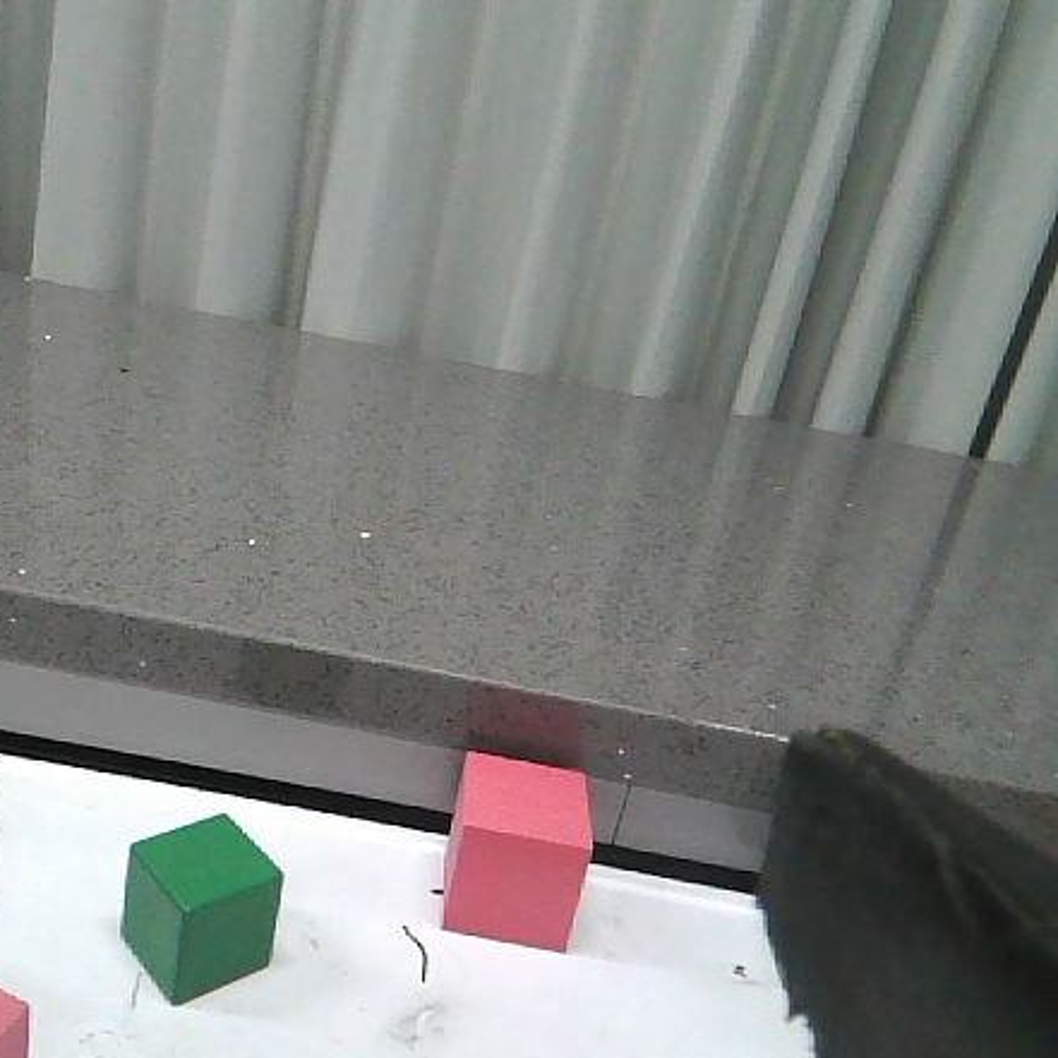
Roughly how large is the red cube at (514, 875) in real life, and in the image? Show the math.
Actual size ≈ 8.3 cm
Endpoints: (503, 940), (536, 763)
Apparent size = √((536 − 503)² + (940 − 763)²) = 180 px
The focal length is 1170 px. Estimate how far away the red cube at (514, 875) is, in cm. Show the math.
Depth = focal length × actual size ÷ apparent size = 1170 × 8.3 ÷ 180 = 54.0 cm
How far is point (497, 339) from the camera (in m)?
1.175
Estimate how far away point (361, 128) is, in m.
1.100
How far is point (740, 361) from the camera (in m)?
1.175
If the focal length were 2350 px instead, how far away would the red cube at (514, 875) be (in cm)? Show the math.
Depth = focal length × actual size ÷ apparent size = 2350 × 8.3 ÷ 180 = 108.4 cm
